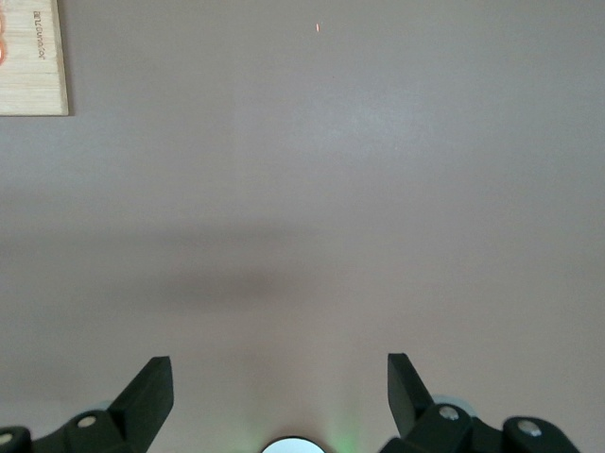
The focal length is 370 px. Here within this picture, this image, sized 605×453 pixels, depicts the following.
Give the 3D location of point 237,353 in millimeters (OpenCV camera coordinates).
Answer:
(-124, 233, 677)

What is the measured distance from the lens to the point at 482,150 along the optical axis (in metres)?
0.607

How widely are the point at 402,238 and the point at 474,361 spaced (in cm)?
27.4

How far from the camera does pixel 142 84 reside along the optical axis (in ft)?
1.962

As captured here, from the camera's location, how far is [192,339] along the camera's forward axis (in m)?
0.673

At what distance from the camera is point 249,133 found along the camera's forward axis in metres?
0.609

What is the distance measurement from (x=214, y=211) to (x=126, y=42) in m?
0.307

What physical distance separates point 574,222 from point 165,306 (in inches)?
28.90

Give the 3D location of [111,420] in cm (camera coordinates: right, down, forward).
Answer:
(-5.7, 5.7, 10.6)

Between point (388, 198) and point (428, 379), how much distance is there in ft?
1.151

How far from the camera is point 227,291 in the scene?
25.84 inches

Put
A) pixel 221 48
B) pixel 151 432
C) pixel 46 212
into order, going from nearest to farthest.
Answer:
pixel 151 432 < pixel 221 48 < pixel 46 212

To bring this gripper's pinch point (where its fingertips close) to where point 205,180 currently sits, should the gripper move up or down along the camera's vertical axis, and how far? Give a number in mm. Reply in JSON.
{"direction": "up", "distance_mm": 140}

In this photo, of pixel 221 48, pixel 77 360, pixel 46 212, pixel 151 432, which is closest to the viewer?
pixel 151 432

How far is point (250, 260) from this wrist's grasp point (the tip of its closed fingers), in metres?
0.490

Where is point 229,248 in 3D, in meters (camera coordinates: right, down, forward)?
(-0.133, 0.036, 0.643)

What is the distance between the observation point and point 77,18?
0.582 metres

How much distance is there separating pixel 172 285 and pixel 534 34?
734 mm

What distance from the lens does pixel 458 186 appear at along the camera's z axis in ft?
2.026

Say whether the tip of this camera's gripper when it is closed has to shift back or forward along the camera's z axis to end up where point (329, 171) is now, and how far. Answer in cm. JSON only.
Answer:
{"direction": "forward", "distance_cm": 45.3}

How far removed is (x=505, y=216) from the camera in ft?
2.051

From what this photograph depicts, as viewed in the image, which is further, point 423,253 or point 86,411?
point 86,411

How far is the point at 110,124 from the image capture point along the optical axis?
2.000 feet

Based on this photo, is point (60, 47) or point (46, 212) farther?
point (46, 212)

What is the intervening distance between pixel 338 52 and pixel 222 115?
0.214m

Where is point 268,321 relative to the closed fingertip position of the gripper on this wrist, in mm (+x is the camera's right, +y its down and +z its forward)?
(-54, 110, 501)

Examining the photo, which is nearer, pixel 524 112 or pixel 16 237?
pixel 524 112
